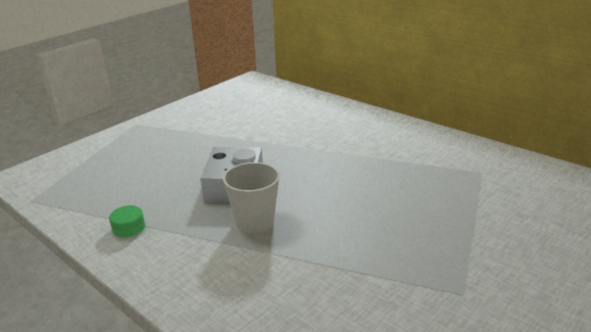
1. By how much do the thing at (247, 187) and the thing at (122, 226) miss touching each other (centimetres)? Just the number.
13
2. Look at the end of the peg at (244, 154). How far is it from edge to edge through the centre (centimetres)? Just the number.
4
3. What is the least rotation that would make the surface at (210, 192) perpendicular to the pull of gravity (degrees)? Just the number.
90
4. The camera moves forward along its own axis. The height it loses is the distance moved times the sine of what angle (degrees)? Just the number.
30
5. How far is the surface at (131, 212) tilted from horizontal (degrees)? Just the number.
0
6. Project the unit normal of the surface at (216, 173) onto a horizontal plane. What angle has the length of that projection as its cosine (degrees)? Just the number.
89
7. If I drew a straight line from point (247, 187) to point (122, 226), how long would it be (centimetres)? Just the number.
19
